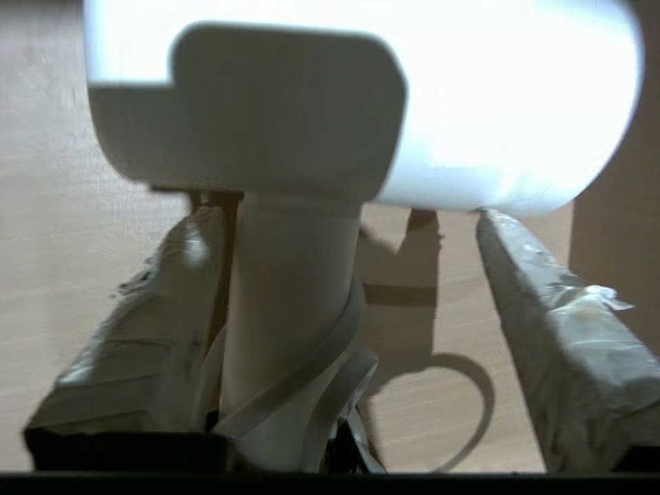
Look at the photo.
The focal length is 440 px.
If you stretched a string from the surface at [609, 228] straight to the surface at [643, 320], how long would it be? Answer in a sentence.
The distance separating the surface at [609, 228] and the surface at [643, 320] is roughly 64 millimetres.

If you stretched a string from the surface at [586, 209] straight to the surface at [651, 167], how long would it be? Answer in a sentence.
The distance separating the surface at [586, 209] and the surface at [651, 167] is roughly 55 millimetres.

If you stretched a string from the surface at [614, 216] straight to the surface at [603, 204], how long would it be? Answer in a sentence.
The distance separating the surface at [614, 216] and the surface at [603, 204] is roughly 11 millimetres.

Checking: how far is the surface at [643, 320] from my camera right now? Answer in a sentence.
In this image, the depth of the surface at [643, 320] is roughly 294 millimetres.

I want to know how far the surface at [603, 204] is from the camera. Answer in a sentence.
The depth of the surface at [603, 204] is 306 millimetres.

How far away does the surface at [609, 228] sit from the point where this was shot? Answer in a sentence.
Relative to the camera, the surface at [609, 228] sits at a depth of 306 millimetres.

Can you tell how far the surface at [651, 167] is from the camera? Answer in a sentence.
The distance between the lens and the surface at [651, 167] is 269 millimetres.

